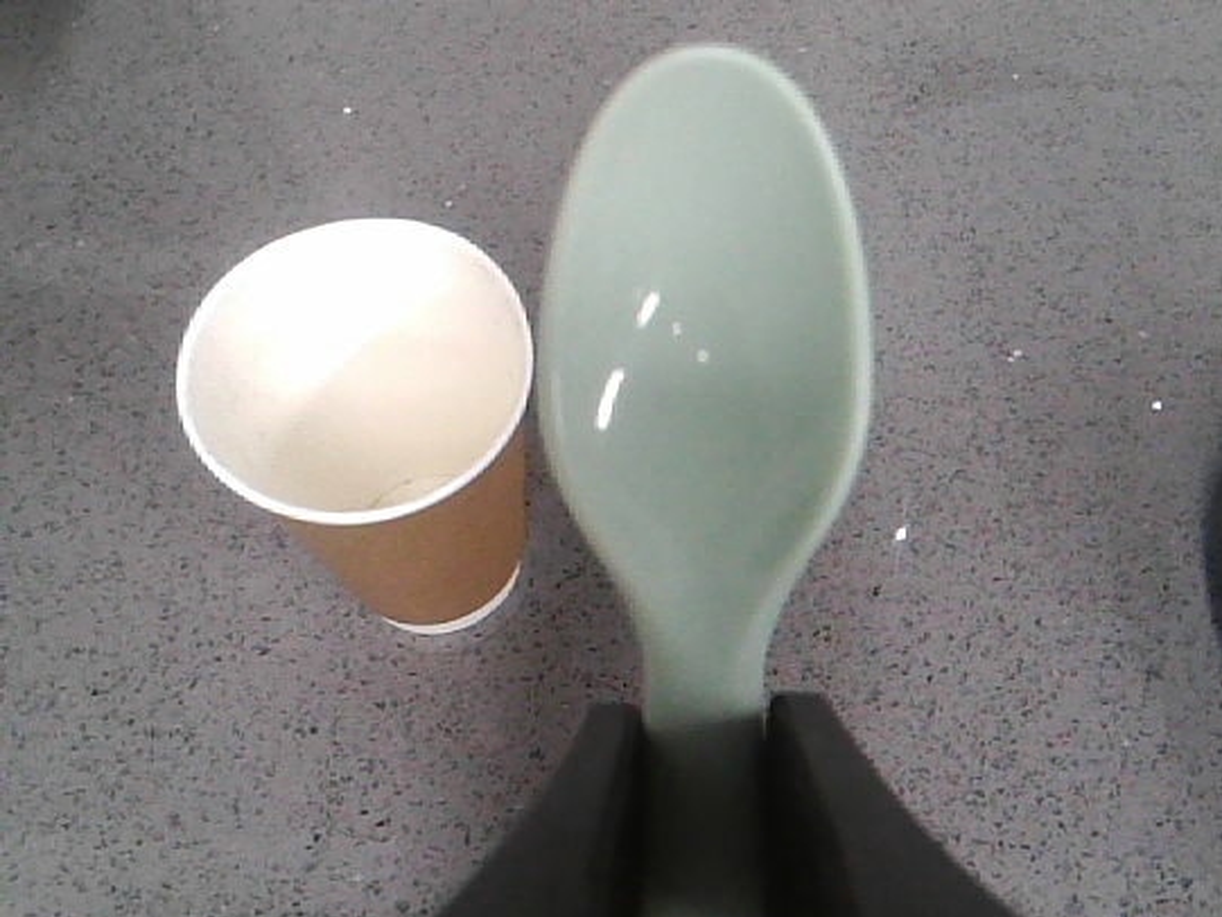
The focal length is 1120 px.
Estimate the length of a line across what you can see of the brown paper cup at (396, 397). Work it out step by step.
Actual size ≈ 8.3 cm
Edges: (287, 527), (502, 274)
Size in pixels = sqrt((502 - 287)^2 + (527 - 274)^2) = 332 px
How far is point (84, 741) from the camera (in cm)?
35.7
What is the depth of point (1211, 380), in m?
0.45
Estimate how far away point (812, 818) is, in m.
0.09
